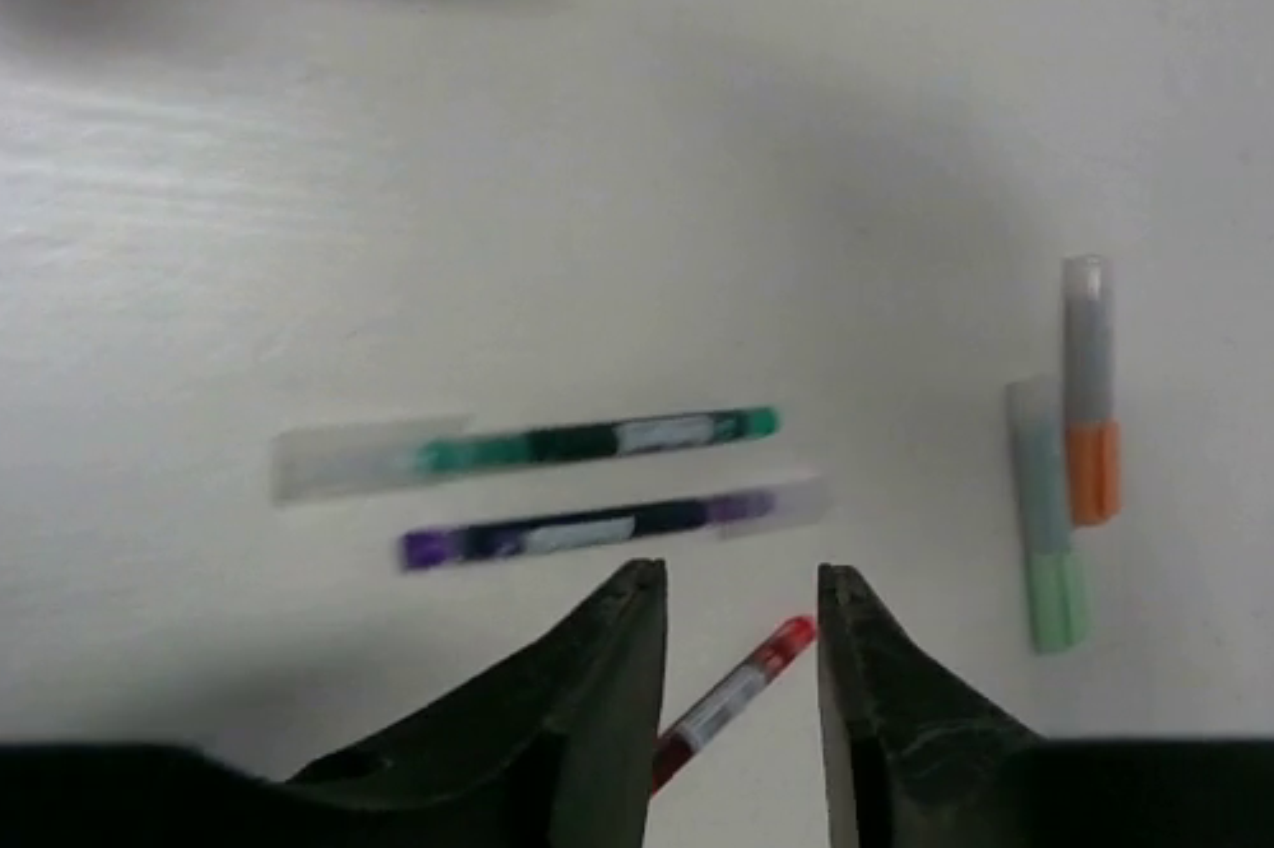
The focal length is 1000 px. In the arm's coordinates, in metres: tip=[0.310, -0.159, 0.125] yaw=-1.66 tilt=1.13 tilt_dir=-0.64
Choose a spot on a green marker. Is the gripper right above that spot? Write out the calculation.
Green marker: at (340, 462)
Where the gripper would land: (393, 546)
Gap right in the image ≈ -0.012 m
Gap up in the image ≈ 0.019 m
Image right, in the arm's axes = (cos(yaw), sin(yaw)) = (cos(-1.66), sin(-1.66)) = (-0.089, -0.996)
Image up, in the arm's axes = (-sin(yaw), cos(yaw)) = (0.996, -0.089)
Move = gap right × image right + gap up × image up = -0.012 × (-0.089, -0.996) + 0.019 × (0.996, -0.089) = (0.020, 0.010) m
Target = tip + move = (0.310, -0.159) + (0.020, 0.010) = (0.330, -0.149) m
Length of the move = √(0.020² + 0.010²) = 0.022 m
Lined up (within 0.02 m)? 0.022 ≥ 0.02, so no
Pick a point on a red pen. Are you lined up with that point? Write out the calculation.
Red pen: at (747, 681)
Where the gripper would land: (393, 546)
Gap right in the image ≈ 0.108 m
Gap up in the image ≈ -0.047 m
Image right, in the arm's axes = (cos(yaw), sin(yaw)) = (cos(-1.66), sin(-1.66)) = (-0.089, -0.996)
Image up, in the arm's axes = (-sin(yaw), cos(yaw)) = (0.996, -0.089)
Move = gap right × image right + gap up × image up = 0.108 × (-0.089, -0.996) + (-0.047) × (0.996, -0.089) = (-0.056, -0.103) m
Target = tip + move = (0.310, -0.159) + (-0.056, -0.103) = (0.254, -0.262) m
Length of the move = √((-0.056)² + (-0.103)²) = 0.117 m
Lined up (within 0.02 m)? 0.117 ≥ 0.02, so no
